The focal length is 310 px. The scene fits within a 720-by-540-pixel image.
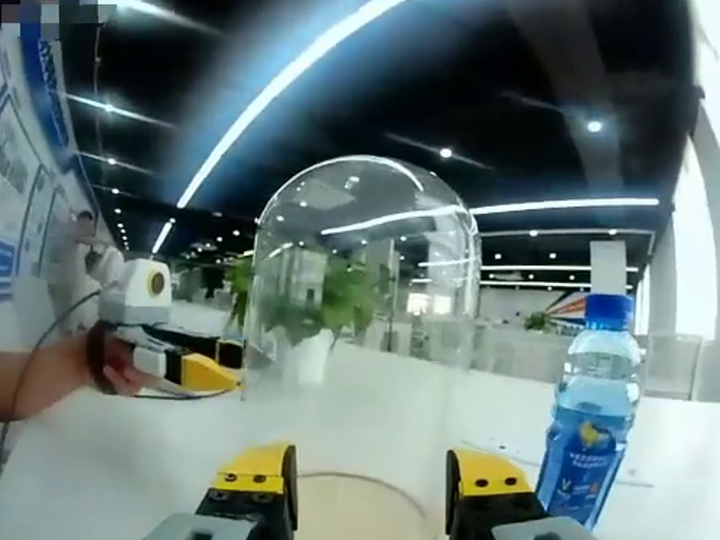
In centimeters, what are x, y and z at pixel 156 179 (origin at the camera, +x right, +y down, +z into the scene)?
(-325.8, -153.3, 397.8)

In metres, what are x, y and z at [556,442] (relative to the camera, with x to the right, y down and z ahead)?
(0.137, 0.117, 0.155)

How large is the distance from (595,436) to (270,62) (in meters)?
2.953

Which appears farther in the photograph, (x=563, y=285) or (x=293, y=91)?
(x=563, y=285)

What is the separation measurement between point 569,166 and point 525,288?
8.427 feet

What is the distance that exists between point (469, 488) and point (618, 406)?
0.487 ft

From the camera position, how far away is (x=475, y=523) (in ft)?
0.174

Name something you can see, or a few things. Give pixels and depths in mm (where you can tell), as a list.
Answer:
- empty glass [362, 293]
- bottle [593, 423]: 134 mm
- potted plant [331, 308]

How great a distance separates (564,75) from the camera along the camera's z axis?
175.9 cm

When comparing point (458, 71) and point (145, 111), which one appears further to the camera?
point (145, 111)

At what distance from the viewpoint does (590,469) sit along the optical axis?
125mm

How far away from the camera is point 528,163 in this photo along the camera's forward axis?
301.4 cm

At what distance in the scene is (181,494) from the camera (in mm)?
180

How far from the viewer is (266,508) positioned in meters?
0.057

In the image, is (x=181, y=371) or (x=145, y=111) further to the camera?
(x=145, y=111)

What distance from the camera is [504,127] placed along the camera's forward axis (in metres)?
2.627

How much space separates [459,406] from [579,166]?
3550 millimetres

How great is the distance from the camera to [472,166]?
3354 millimetres
